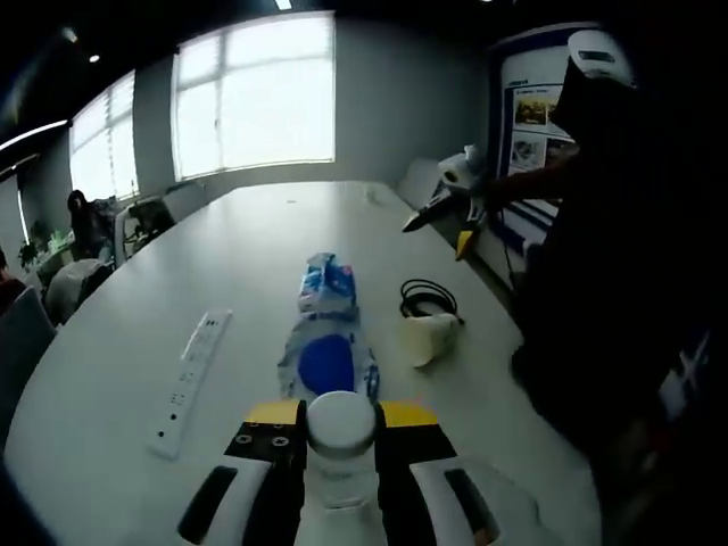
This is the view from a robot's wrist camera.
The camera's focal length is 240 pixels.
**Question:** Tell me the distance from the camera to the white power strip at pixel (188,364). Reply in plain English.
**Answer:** Seen from the camera, the white power strip at pixel (188,364) lies at a depth of 317 mm.

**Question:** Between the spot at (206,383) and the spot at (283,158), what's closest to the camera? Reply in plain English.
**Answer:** Between the spot at (283,158) and the spot at (206,383), the nearer to the camera turns out to be the spot at (206,383).

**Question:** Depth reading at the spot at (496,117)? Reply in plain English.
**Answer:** In this image, the depth of the spot at (496,117) is roughly 1691 mm.

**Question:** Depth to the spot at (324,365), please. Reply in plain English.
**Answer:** The spot at (324,365) sits 320 mm from the camera.

